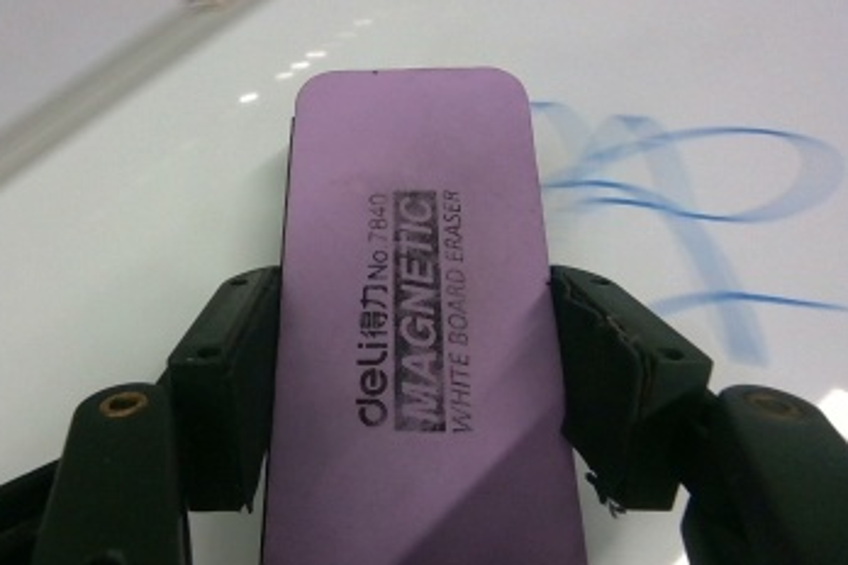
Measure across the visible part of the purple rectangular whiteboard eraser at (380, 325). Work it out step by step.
Actual size ≈ 4.5 cm
Endpoints: (281, 325), (554, 325)
Apparent size = 554 - 281 = 273 px
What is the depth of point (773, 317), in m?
0.12
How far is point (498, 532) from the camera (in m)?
0.08
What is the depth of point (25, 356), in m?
0.13
